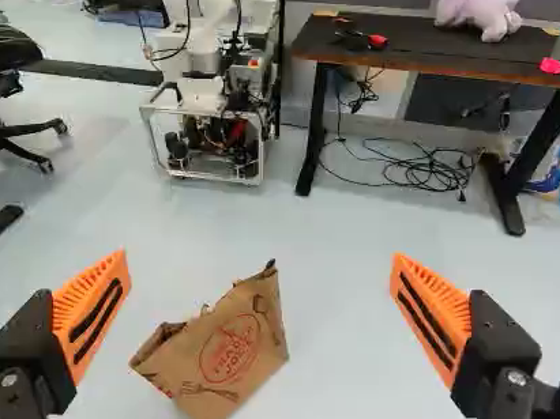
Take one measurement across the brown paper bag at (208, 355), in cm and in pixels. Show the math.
Actual size ≈ 32.7 cm
Edges: (168, 395), (277, 290)
Size in the image = √((277 - 168)² + (395 - 290)²) = 151 px
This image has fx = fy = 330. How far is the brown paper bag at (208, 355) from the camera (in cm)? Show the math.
Distance from the camera = focal length × actual size / size in the image = 330 × 32.7 / 151 = 71.5 cm
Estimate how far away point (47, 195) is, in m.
1.47
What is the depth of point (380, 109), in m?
1.75
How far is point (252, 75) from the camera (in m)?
1.35
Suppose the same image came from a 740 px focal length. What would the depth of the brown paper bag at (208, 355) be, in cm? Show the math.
Distance from the camera = focal length × actual size / size in the image = 740 × 32.7 / 151 = 160.3 cm
